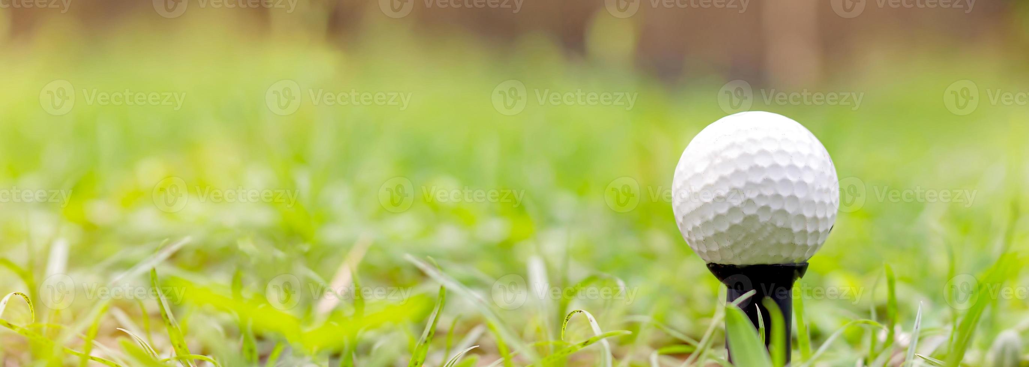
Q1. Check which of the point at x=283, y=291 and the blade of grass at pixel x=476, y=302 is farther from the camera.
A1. The point at x=283, y=291 is further away.

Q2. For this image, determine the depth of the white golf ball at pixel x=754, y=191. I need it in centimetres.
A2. The white golf ball at pixel x=754, y=191 sits about 18.0 cm away.

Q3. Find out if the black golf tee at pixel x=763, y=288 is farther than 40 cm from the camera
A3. no

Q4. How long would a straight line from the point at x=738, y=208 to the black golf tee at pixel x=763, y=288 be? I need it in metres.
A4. Estimated: 0.022 m.

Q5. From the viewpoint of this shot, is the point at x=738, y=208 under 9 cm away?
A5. no

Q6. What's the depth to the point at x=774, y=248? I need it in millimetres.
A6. Looks like 181 mm.

